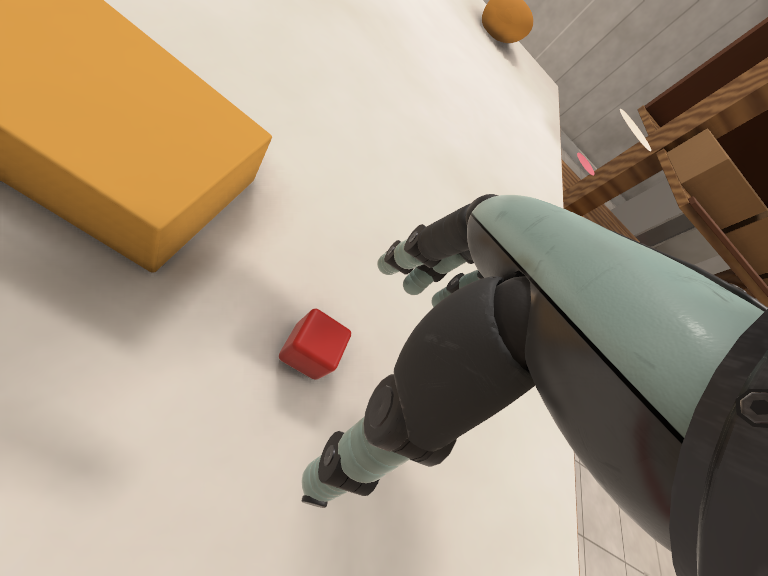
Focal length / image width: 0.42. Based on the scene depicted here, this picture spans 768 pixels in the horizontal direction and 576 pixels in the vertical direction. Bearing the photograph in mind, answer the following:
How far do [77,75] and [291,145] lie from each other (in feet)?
0.506

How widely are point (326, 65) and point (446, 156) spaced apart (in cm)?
18.6

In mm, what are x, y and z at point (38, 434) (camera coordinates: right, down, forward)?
(-152, 64, 150)

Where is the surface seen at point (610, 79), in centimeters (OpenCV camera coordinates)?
(214.5, -197.4, 322.0)

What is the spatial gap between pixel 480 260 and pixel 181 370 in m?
0.176

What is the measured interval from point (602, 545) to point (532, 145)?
1.744 metres

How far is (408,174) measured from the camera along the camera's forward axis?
397 mm

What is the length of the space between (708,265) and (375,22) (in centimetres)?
308.5

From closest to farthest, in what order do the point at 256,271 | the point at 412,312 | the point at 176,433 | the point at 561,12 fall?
the point at 176,433 → the point at 256,271 → the point at 412,312 → the point at 561,12

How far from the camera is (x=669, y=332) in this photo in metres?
0.048

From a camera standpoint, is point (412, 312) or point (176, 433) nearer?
point (176, 433)

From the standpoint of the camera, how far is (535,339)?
6.5cm

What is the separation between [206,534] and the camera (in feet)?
0.548

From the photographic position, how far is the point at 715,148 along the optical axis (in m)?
0.882

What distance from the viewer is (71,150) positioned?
160 mm

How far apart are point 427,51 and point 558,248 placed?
2.134ft

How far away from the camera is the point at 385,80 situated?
45.9 cm

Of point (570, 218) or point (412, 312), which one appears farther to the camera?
point (412, 312)

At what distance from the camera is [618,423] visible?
0.159 feet

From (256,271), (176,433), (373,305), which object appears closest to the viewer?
(176,433)

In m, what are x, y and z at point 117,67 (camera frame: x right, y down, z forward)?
(-0.150, -0.124, 0.191)

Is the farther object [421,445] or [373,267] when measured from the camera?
[373,267]

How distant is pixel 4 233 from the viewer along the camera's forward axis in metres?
0.171
